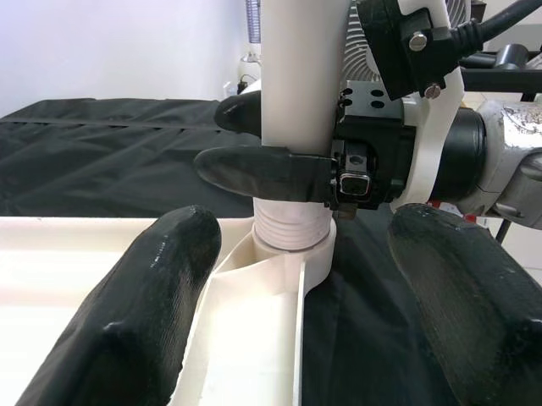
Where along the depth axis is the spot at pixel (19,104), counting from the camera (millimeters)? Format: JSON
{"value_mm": 494}

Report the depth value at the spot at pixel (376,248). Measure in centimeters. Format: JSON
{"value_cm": 23.2}

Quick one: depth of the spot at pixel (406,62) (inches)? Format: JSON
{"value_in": 5.0}

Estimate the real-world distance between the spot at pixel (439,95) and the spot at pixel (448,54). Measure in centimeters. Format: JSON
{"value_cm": 1.6}

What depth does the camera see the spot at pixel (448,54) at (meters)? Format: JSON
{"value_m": 0.121}

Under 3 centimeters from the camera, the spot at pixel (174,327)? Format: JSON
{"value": false}

